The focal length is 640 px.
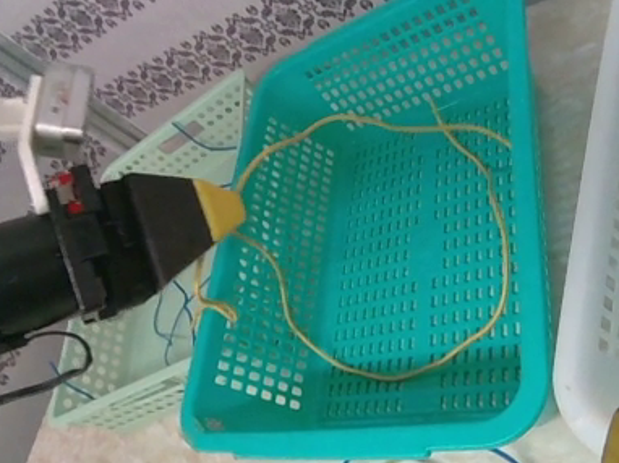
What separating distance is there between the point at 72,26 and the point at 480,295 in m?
0.624

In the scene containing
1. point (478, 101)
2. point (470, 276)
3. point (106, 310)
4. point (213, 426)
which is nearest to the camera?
point (106, 310)

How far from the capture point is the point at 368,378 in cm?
49.2

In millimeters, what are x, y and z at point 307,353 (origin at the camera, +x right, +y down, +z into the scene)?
(-2, 99, 526)

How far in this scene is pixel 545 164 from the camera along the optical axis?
18.71 inches

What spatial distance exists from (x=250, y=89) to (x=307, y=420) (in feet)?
1.154

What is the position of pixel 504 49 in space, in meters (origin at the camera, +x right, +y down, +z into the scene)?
(0.157, -0.147, 0.509)

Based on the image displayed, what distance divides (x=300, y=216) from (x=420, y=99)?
0.150m

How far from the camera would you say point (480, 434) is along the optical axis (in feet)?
1.001

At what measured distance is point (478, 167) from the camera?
1.674 ft

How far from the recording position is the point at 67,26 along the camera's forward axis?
79.7cm

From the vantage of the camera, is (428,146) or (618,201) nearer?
(618,201)

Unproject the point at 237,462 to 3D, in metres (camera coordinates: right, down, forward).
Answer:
(-0.061, 0.194, 0.544)

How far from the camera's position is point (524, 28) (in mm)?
405

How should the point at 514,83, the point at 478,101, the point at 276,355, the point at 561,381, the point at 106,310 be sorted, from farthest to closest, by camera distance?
1. the point at 478,101
2. the point at 276,355
3. the point at 514,83
4. the point at 106,310
5. the point at 561,381

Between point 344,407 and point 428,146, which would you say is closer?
point 344,407

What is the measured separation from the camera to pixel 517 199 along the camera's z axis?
35.0 centimetres

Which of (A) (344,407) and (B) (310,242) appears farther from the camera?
(B) (310,242)

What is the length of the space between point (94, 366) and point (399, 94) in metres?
0.420

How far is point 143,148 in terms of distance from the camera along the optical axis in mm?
768

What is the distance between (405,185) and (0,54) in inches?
24.32

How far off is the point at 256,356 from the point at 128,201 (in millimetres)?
221

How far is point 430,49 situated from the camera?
52.9cm
